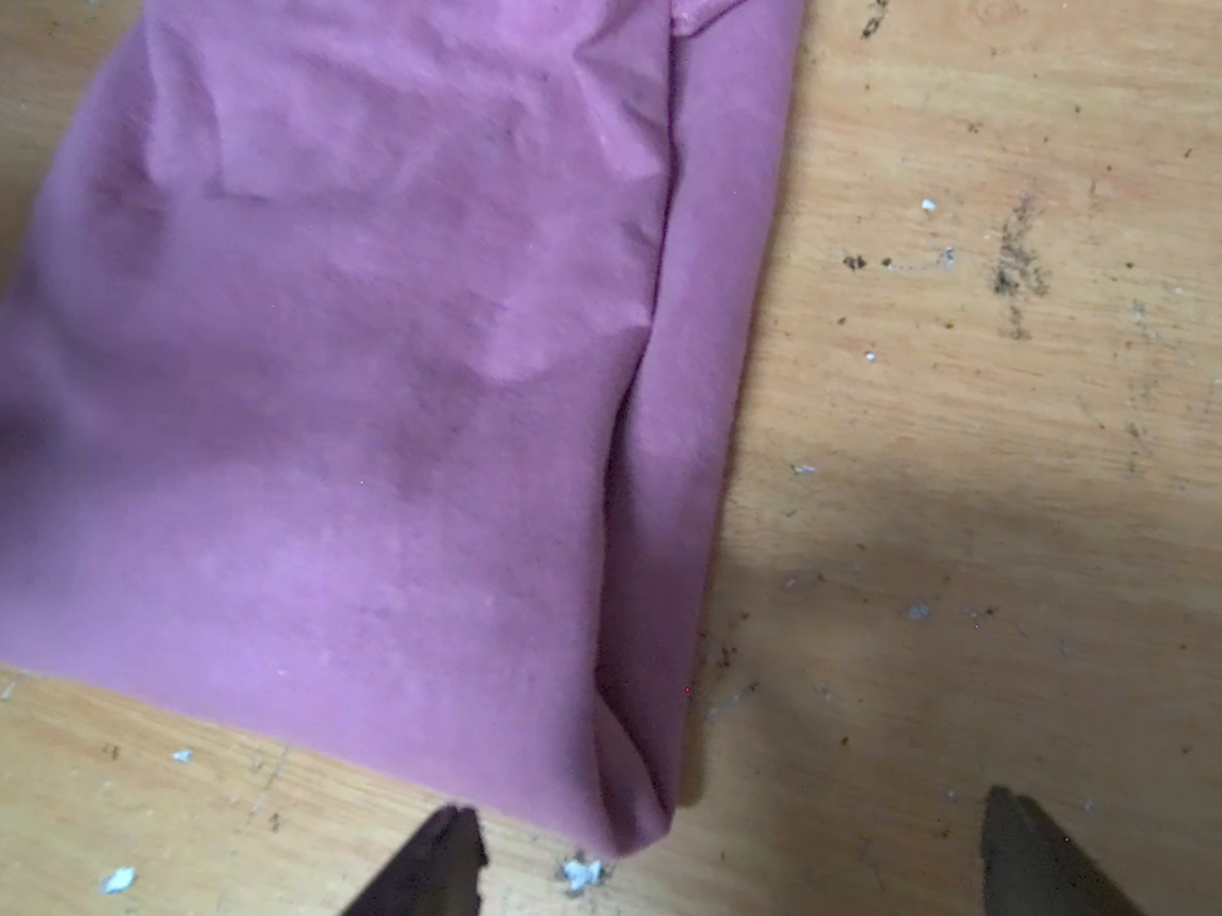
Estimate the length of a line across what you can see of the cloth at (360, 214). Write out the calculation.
True span ≈ 17.3 cm
Edge pixels: (72, 124), (746, 336)
Span in the image = √((746 − 72)² + (336 − 124)²) = 707 px
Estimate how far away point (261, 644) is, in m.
0.142
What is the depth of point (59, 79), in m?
0.227
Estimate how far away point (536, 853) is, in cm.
14.2
